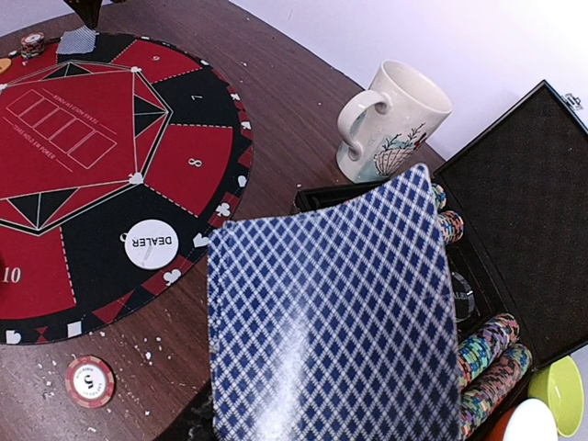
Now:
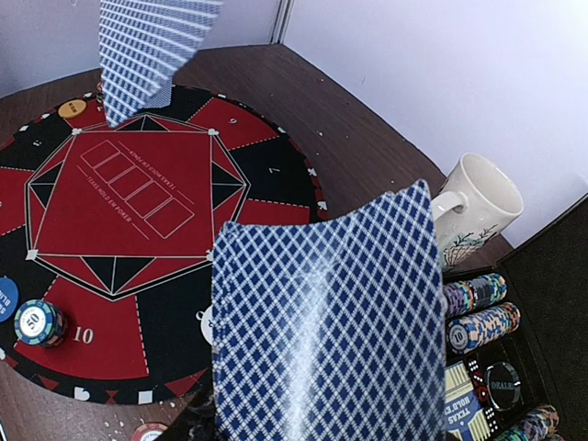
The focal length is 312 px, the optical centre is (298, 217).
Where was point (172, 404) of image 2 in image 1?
[102, 334]
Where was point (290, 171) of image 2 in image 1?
[213, 97]
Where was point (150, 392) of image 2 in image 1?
[78, 323]
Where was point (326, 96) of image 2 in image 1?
[251, 32]
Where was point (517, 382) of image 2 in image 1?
[470, 292]
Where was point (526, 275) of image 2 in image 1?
[465, 183]
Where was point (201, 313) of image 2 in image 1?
[125, 235]
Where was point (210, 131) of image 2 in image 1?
[133, 69]
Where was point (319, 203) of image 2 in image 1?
[242, 123]
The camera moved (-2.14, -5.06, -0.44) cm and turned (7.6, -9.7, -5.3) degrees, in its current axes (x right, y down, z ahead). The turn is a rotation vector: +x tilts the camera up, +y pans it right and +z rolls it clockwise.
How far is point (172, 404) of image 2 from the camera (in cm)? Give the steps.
Match in image 1: (102, 334)
Lens distortion: too large to triangulate
Depth ~ 21.0 cm
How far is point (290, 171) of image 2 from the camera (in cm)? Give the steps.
Match in image 1: (213, 97)
Lens distortion: too large to triangulate
Depth ~ 41.5 cm
